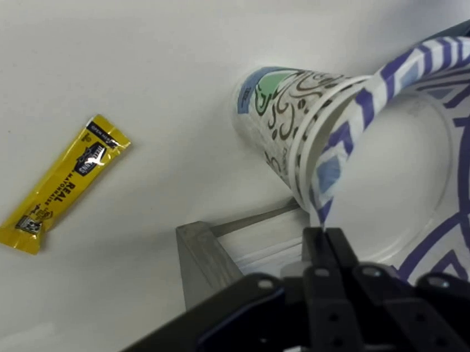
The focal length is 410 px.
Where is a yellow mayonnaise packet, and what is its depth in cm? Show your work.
Position in the image: (64, 184)
Edge pixels: (11, 247), (115, 126)
Size in the image = √((115 − 11)² + (247 − 126)²) = 160 px
Physical size ≈ 11.0 cm
Distance from the camera = focal length × physical size / size in the image = 410 × 11.0 / 160 = 28.2 cm
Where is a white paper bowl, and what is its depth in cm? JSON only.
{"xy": [405, 162], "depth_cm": 23.3}
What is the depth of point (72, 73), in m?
0.253
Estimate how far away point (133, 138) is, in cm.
28.9
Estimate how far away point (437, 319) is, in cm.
9.7
